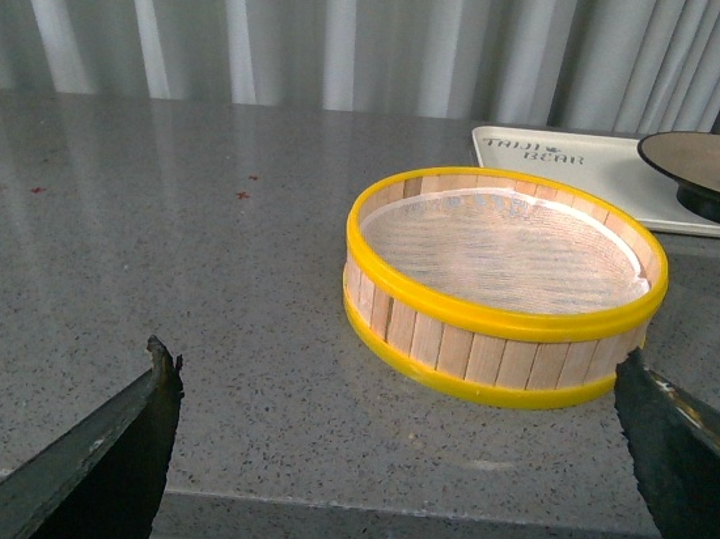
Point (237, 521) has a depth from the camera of 0.259 metres.
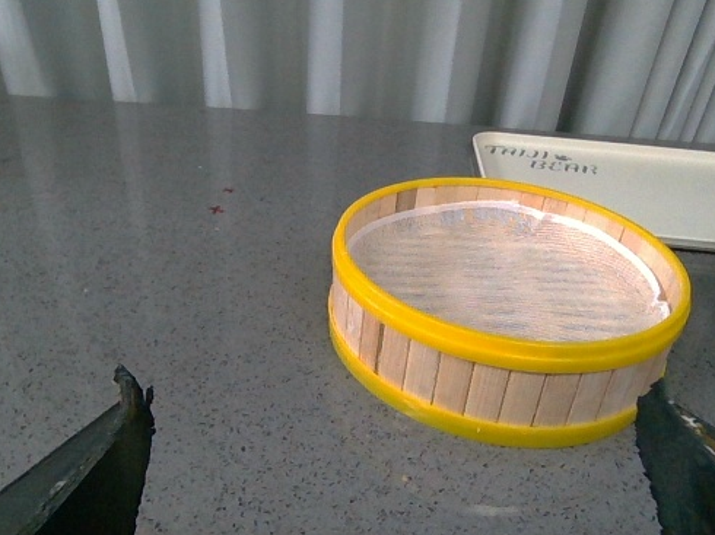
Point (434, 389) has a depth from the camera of 0.308 metres.
